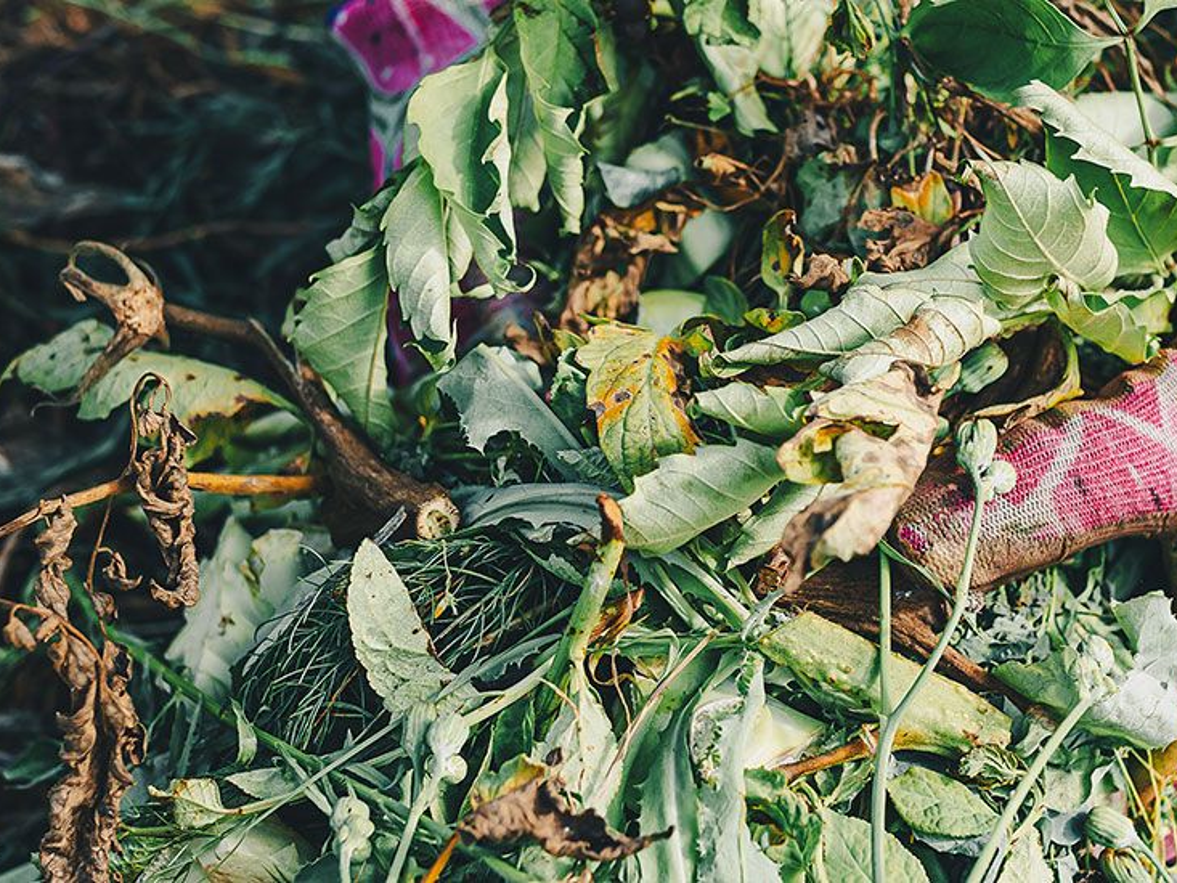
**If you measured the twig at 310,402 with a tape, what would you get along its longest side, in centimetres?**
Around 10.6 centimetres

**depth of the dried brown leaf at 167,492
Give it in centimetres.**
Around 37.8 centimetres

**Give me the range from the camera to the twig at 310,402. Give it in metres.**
Around 0.412 metres

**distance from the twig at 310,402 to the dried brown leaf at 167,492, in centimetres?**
Around 4.5 centimetres

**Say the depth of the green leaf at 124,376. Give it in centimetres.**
Around 41.4 centimetres

